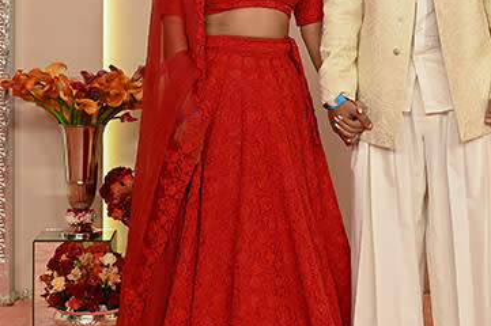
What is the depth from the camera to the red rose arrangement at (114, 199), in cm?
385.7
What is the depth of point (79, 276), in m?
3.650
